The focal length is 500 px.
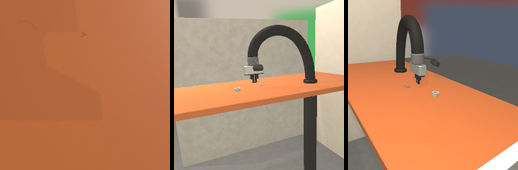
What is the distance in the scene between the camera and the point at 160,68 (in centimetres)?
13.5

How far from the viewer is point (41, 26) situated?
134 mm

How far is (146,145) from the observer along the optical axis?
0.148 m

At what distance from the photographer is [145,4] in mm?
127

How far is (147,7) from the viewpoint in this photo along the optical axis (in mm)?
127
